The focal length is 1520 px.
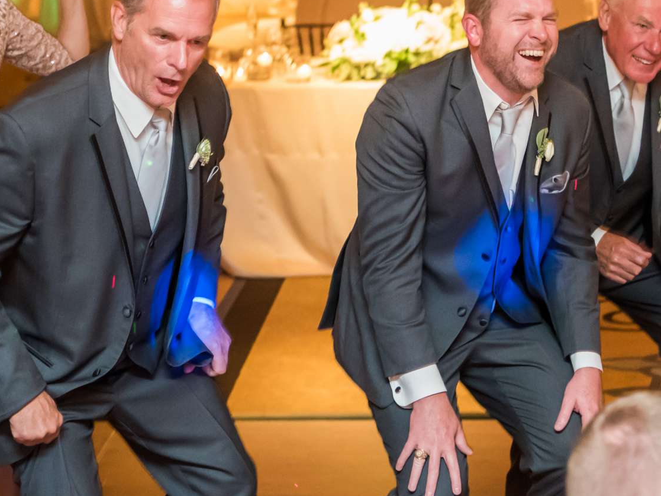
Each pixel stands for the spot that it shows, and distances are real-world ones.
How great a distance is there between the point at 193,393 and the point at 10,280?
0.39m

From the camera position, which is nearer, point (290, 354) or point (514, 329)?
point (514, 329)

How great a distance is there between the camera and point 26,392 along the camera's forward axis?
255 cm

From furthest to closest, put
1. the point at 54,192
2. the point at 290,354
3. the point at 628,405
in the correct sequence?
the point at 290,354 → the point at 54,192 → the point at 628,405

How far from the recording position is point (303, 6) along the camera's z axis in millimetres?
8096

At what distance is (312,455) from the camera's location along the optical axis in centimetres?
404

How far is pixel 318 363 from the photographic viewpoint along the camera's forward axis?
15.6 ft

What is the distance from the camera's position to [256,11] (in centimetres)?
588

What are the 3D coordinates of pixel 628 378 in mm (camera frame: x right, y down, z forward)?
(880, 385, 4500)

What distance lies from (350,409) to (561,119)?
1660 millimetres

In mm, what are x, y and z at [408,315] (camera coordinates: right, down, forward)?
(143, 125, 2815)

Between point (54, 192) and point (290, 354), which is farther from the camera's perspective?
point (290, 354)

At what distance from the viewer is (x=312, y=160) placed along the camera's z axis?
5.51 metres

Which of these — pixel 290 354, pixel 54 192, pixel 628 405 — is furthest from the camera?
pixel 290 354

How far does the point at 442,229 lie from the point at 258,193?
2782 mm

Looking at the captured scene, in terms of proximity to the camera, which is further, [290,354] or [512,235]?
[290,354]

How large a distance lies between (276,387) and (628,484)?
121 inches

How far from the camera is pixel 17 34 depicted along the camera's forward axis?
334 centimetres

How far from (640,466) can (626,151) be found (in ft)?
6.76

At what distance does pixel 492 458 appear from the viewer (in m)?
4.00

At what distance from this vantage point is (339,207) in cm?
555

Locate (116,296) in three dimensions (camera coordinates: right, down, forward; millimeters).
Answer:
(-371, 83, 2664)

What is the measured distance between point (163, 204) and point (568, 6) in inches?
218
